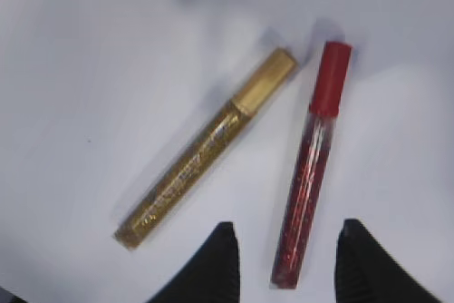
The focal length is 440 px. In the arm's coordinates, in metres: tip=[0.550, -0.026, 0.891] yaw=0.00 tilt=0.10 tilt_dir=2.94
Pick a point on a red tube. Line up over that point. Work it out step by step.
Red tube: at (310, 165)
Where the gripper would land: (301, 114)
Error right in the picture ≈ 0.005 m
Error up in the picture ≈ -0.019 m
Picture right, in the arm's axes = (cos(yaw), sin(yaw)) = (cos(0.00), sin(0.00)) = (1.000, 0.000)
Picture up, in the arm's axes = (-sin(yaw), cos(yaw)) = (0.000, 1.000)
Move = error right * picture right + error up * picture up = 0.005 * (1.000, 0.000) + (-0.019) * (0.000, 1.000) = (0.005, -0.019) m
Target = tip + move = (0.550, -0.026) + (0.005, -0.019) = (0.555, -0.045) m
Distance to move = sqrt(0.005^2 + (-0.019)^2) = 0.01965 m
Lined up to begin with (within 0.02 m)? 0.01965 < 0.02, so yes
